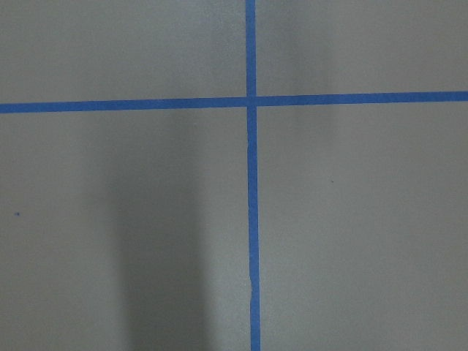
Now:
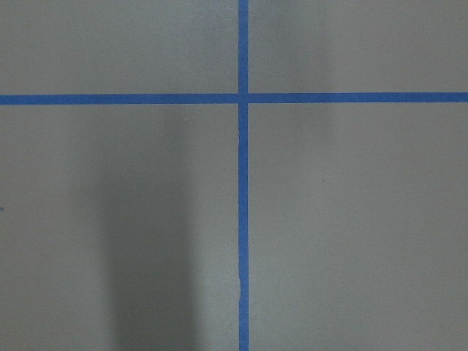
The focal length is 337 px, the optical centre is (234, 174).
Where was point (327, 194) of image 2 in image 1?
[336, 195]
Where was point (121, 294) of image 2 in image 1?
[134, 296]
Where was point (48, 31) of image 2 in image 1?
[60, 40]
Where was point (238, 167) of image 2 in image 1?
[248, 170]
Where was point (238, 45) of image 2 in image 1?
[246, 50]
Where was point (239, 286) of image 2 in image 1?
[250, 287]
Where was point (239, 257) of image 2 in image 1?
[250, 258]
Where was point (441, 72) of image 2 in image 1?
[447, 72]
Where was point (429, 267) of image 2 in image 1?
[439, 266]
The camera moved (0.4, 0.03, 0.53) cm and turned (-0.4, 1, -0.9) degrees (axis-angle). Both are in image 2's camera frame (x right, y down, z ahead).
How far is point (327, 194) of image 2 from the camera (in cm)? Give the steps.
Same point in image 1: (336, 195)
Lens distortion: small
With the camera's turn undone = (336, 195) rotated by (0.4, -1, 0.9) degrees = (329, 194)
Shift in x = 329 - 327 = 2 px, too small to triangulate
Depth: about 34.6 cm
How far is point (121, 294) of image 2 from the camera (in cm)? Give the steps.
Same point in image 1: (134, 296)
Lens distortion: small
With the camera's turn undone = (134, 296) rotated by (0.4, -1, 0.9) degrees = (126, 292)
Shift in x = 126 - 121 = 5 px, too small to triangulate
Depth: about 34.9 cm
